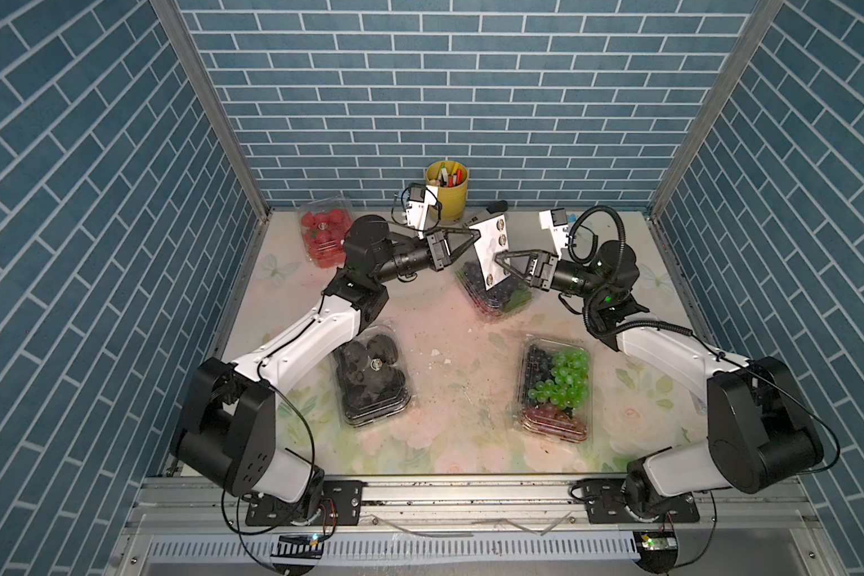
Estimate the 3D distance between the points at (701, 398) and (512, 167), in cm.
78.0
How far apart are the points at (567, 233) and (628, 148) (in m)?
0.530
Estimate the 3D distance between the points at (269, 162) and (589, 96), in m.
0.855
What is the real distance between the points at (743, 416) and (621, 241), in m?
0.254
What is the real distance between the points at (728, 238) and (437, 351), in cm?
72.8
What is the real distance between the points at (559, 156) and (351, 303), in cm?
77.5
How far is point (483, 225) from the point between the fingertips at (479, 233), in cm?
1.8
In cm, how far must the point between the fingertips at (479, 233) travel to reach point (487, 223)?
2.6
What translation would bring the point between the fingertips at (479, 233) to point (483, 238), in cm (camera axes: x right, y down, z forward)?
1.0, 0.7, 2.3
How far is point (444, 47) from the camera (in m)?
0.906
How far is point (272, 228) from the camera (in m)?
1.200
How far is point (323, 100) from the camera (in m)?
1.000
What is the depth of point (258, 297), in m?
1.047
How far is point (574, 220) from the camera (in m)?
0.724
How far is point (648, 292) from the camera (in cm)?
106.3
